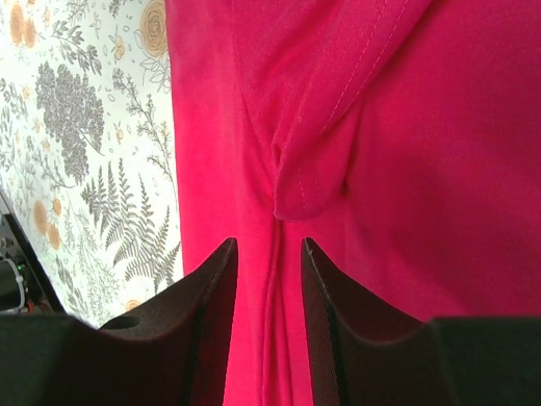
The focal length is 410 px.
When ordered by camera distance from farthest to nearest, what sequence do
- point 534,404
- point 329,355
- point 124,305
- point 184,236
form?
point 124,305 > point 184,236 > point 329,355 > point 534,404

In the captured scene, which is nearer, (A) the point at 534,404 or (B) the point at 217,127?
(A) the point at 534,404

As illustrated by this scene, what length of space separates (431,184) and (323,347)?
10.4cm

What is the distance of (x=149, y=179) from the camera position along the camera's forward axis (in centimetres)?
31.0

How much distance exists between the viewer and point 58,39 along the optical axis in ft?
1.264

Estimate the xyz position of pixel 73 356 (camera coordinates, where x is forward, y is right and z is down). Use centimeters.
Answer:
(3.6, -1.7, 1.3)

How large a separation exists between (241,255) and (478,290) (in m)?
0.116

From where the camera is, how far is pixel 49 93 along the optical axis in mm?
415

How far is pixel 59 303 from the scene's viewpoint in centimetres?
46.7

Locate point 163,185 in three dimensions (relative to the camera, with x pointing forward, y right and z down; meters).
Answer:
(0.299, -0.078, -0.013)

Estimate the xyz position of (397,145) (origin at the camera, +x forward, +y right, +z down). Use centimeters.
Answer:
(16.8, 5.3, -2.4)

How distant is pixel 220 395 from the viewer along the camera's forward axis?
10.1 cm

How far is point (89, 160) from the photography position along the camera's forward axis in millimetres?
372

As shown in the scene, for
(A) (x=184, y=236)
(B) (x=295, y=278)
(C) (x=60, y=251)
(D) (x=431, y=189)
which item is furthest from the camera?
(C) (x=60, y=251)

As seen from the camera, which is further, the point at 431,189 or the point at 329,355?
the point at 431,189

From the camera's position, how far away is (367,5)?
0.141 m

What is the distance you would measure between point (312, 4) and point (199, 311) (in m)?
0.144

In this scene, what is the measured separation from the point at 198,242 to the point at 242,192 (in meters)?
0.068

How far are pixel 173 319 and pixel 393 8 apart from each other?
125 mm

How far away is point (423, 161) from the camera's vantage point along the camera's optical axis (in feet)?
0.537

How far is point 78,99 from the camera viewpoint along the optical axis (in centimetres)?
37.2

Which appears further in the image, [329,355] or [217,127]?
[217,127]

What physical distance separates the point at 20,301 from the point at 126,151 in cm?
30.8
